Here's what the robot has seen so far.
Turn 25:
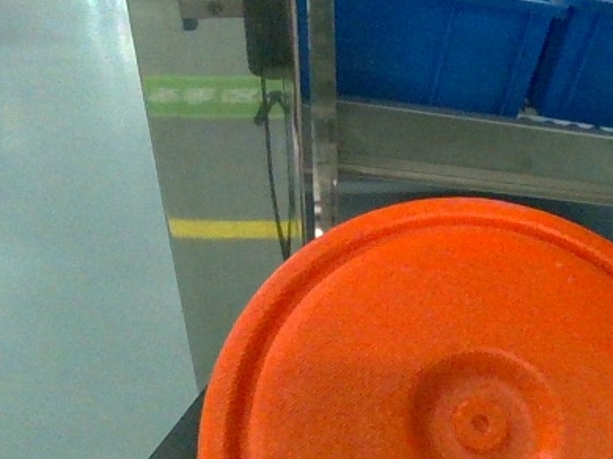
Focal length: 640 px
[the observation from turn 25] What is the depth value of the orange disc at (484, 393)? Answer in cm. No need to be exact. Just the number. 7
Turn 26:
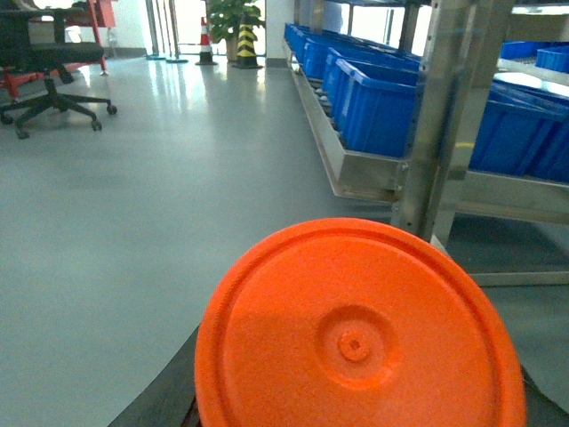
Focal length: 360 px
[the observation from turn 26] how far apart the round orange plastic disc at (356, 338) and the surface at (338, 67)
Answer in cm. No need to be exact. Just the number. 116
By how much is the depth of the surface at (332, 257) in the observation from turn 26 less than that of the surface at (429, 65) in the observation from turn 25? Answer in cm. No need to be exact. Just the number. 74
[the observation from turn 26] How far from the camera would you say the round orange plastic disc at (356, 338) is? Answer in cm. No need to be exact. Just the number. 7
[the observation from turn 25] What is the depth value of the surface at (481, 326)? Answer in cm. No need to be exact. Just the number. 7
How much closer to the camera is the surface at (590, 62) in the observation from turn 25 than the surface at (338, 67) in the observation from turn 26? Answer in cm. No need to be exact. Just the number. 29
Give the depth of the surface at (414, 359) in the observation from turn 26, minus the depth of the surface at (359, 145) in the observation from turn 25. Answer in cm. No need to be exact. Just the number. -76
